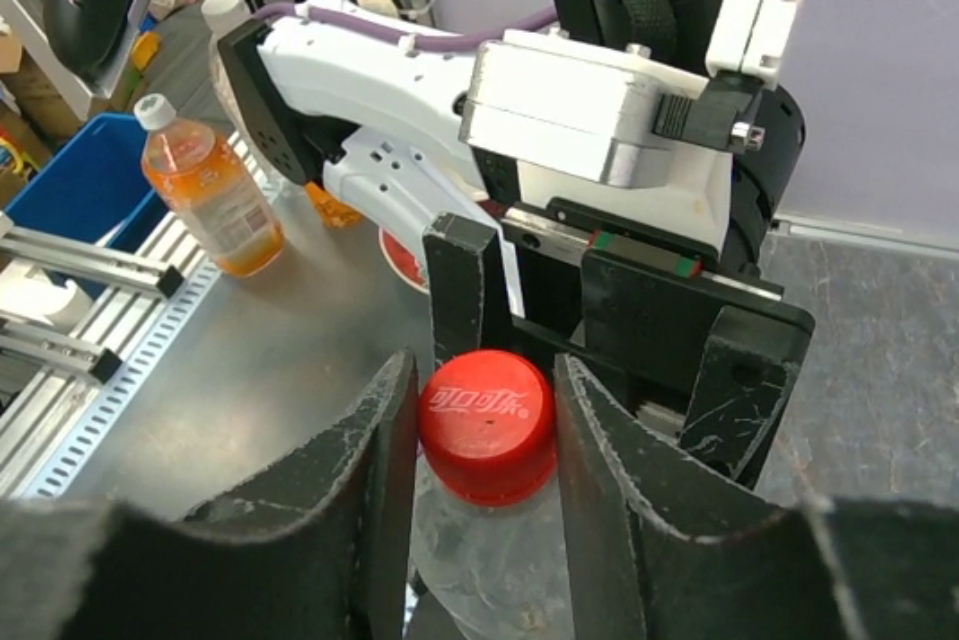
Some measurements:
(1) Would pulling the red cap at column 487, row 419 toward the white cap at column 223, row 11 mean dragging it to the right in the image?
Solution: no
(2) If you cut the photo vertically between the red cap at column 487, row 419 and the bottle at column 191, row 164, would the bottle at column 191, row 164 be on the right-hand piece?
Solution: no
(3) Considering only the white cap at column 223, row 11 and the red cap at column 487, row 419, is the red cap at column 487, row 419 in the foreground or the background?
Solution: the foreground
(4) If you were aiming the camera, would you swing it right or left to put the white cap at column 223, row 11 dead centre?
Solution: left
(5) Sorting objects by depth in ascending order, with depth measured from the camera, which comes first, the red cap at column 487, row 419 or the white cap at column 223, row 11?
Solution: the red cap
